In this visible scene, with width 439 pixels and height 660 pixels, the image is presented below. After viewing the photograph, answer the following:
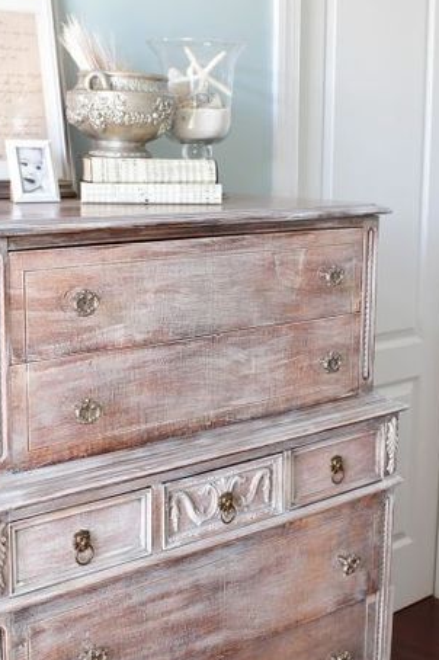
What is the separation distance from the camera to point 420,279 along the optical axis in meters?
3.40

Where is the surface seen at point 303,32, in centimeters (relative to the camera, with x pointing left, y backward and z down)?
(-21, -291, -76)

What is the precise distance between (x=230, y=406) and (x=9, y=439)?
483mm

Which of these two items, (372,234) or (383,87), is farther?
(383,87)

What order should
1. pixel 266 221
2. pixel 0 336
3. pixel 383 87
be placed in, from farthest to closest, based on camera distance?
pixel 383 87 → pixel 266 221 → pixel 0 336

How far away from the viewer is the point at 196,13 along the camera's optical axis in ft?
8.50

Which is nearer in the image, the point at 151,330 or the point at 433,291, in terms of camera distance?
the point at 151,330

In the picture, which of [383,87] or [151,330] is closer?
[151,330]

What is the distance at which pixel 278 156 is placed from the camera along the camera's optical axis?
111 inches

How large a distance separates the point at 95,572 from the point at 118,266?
50cm

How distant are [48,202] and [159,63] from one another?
474 millimetres

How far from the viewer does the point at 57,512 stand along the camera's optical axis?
182 cm

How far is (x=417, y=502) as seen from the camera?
3489 millimetres

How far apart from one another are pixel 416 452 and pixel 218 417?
1.52 metres

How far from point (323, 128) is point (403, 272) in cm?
55

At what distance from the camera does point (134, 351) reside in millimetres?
1928

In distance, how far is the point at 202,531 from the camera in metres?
2.05

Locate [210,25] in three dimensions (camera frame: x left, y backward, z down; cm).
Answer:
(2, -262, -70)

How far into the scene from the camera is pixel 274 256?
7.02 ft

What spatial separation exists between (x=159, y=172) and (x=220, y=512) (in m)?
0.64

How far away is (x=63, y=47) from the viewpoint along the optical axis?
2.32 metres

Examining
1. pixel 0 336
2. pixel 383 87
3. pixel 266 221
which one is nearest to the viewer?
pixel 0 336

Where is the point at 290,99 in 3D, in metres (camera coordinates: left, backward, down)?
(-0.18, -2.83, -0.57)
